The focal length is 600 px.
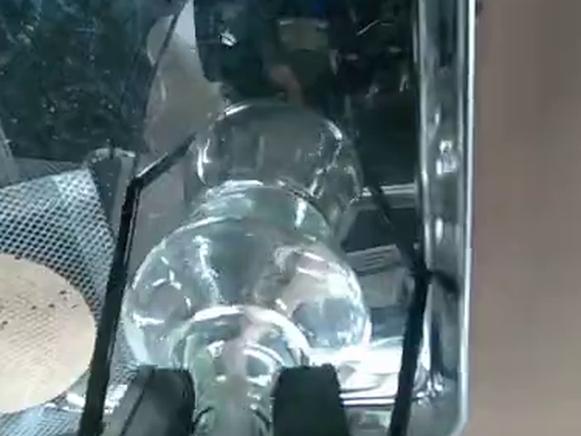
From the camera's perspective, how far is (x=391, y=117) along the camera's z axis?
0.192 meters

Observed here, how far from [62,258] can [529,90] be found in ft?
0.567

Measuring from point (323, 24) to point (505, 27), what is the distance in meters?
0.053

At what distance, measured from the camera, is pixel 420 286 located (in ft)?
0.751

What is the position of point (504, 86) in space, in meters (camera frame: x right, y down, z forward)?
(0.065, -0.040, 0.184)

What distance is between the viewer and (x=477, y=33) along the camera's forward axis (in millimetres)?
176

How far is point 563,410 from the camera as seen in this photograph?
10.32 inches

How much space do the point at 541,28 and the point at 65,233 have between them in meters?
0.174

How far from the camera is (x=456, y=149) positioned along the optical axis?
7.19 inches

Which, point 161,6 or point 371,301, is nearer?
point 161,6

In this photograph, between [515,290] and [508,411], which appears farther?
[508,411]

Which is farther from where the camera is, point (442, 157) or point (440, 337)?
point (440, 337)

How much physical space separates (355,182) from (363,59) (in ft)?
0.135

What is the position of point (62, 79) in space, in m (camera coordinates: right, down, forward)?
(-0.075, -0.045, 0.194)

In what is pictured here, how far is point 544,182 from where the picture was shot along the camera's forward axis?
202 mm

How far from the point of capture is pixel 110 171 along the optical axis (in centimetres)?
21.2

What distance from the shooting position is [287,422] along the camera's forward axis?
11.5cm

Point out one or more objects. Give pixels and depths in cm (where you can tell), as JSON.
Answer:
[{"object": "burner", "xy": [247, 276]}, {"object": "tripod", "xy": [123, 256], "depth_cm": 23.1}]
